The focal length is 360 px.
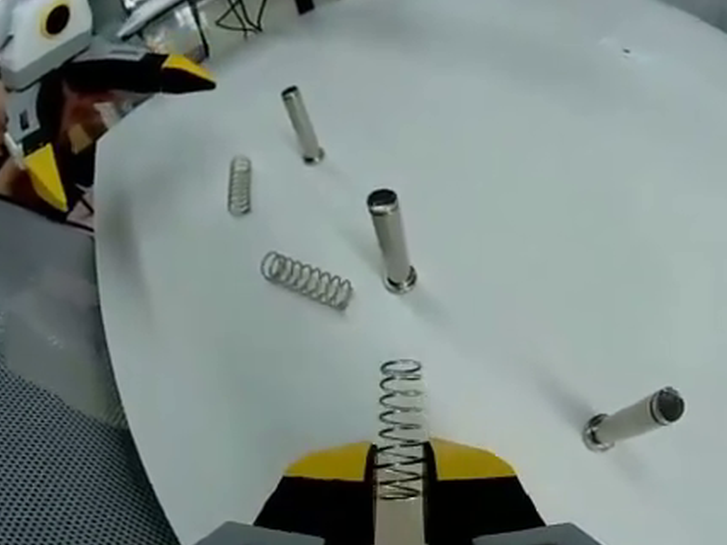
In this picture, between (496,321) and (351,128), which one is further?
(351,128)

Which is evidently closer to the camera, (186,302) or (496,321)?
(496,321)

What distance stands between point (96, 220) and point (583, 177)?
42.8 cm

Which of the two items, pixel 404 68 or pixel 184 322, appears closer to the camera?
pixel 184 322

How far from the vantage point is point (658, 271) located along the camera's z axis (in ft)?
0.48

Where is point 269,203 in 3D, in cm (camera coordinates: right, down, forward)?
(-6.3, -4.6, 23.3)

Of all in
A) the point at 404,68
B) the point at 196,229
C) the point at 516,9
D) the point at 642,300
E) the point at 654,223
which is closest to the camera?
the point at 642,300

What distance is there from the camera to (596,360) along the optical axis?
5.24 inches

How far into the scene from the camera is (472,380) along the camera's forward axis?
0.470ft

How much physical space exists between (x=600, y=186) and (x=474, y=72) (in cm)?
17.0

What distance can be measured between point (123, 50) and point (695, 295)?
16.48 inches

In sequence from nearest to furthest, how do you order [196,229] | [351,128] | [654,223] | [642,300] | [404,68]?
[642,300] < [654,223] < [196,229] < [351,128] < [404,68]

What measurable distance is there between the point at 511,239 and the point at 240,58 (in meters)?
0.48

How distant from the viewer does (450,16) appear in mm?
395

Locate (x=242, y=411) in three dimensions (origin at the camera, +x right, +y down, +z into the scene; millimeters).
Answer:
(-59, 65, 157)

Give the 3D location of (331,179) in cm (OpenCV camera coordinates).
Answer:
(-2.2, -6.1, 23.3)

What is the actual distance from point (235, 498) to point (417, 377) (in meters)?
0.10

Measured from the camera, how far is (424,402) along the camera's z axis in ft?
0.47

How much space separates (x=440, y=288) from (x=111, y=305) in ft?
0.76

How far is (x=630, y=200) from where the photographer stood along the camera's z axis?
17.5cm

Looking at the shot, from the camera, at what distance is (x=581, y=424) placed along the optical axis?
4.74 inches

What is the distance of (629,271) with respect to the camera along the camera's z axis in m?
0.15

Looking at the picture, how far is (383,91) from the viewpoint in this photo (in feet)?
0.95
